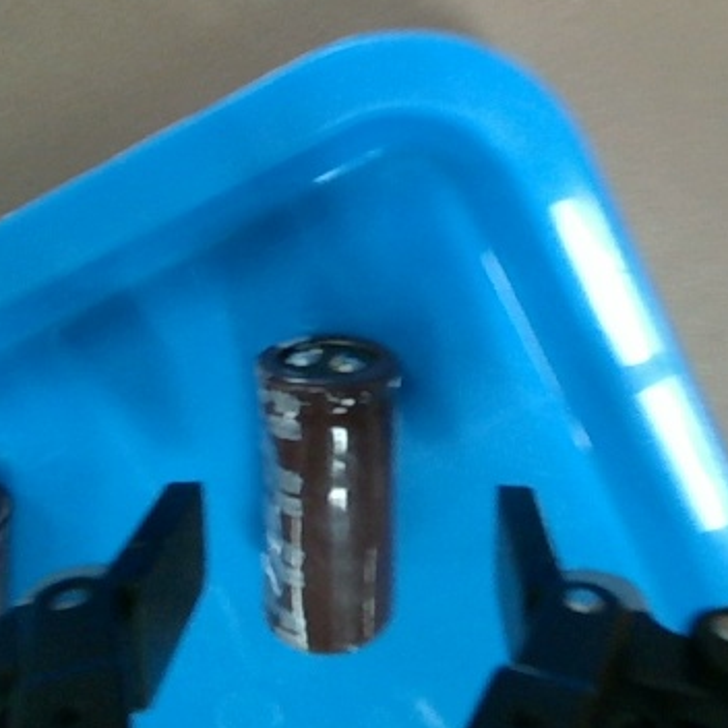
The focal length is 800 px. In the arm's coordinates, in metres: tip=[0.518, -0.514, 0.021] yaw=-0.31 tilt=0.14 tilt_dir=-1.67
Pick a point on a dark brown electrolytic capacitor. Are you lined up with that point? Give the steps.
Dark brown electrolytic capacitor: pixel (329, 491)
Spot straight below the gripper: (347, 544)
Error right in the image ≈ -0.003 m
Error up in the image ≈ 0.014 m
Image right, in the arm's axes = (cos(yaw), sin(yaw)) = (cos(-0.31), sin(-0.31)) = (0.952, -0.305)
Image up, in the arm's axes = (-sin(yaw), cos(yaw)) = (0.305, 0.952)
Move = error right × image right + error up × image up = -0.003 × (0.952, -0.305) + 0.014 × (0.305, 0.952) = (0.001, 0.014) m
Goal = tip + move = (0.518, -0.514) + (0.001, 0.014) = (0.519, -0.500) m
Length of the move = √(0.001² + 0.014²) = 0.014 m
Lined up (within 0.02 m)? 0.014 < 0.02, so yes
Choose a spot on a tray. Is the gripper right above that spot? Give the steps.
Tray: pixel (456, 89)
Spot straight below the gripper: (347, 544)
Error right in the image ≈ 0.021 m
Error up in the image ≈ 0.094 m
Image right, in the arm's axes = (cos(yaw), sin(yaw)) = (cos(-0.31), sin(-0.31)) = (0.952, -0.305)
Image up, in the arm's axes = (-sin(yaw), cos(yaw)) = (0.305, 0.952)
Move = error right × image right + error up × image up = 0.021 × (0.952, -0.305) + 0.094 × (0.305, 0.952) = (0.049, 0.083) m
Goal = tip + move = (0.518, -0.514) + (0.049, 0.083) = (0.567, -0.431) m
Length of the move = √(0.049² + 0.083²) = 0.096 m
Lined up (within 0.02 m)? 0.096 ≥ 0.02, so no
